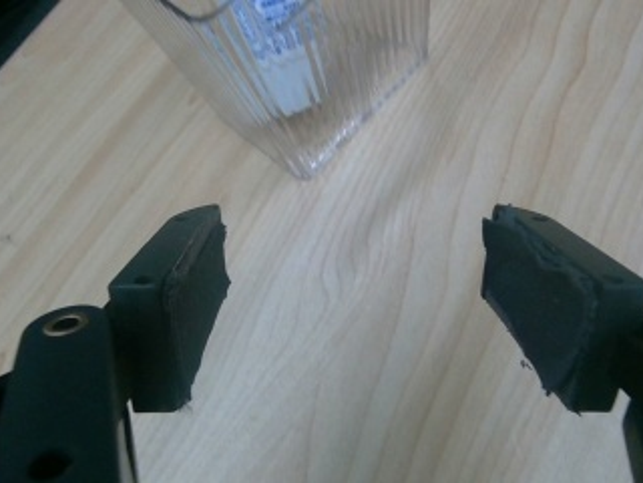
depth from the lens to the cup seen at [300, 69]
16.4 cm
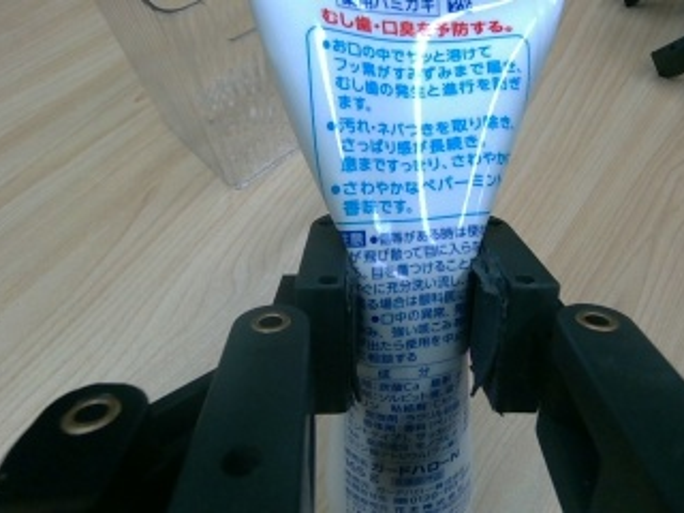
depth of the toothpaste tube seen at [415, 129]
8.5 cm
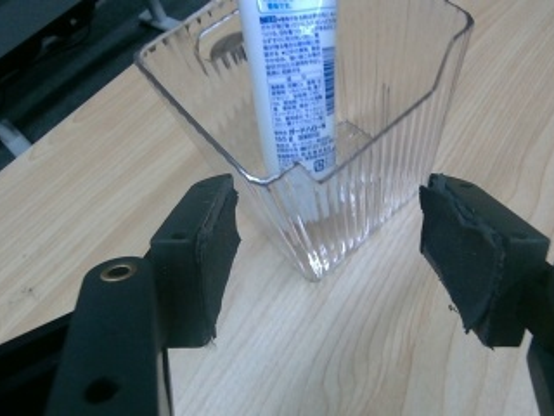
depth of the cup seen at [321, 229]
16.7 cm
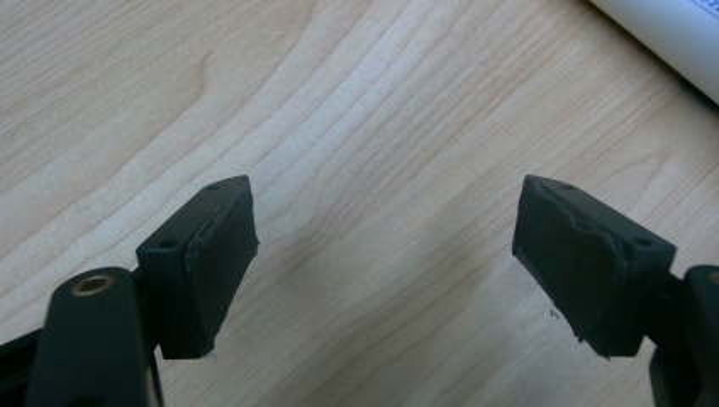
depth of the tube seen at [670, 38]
11.7 cm
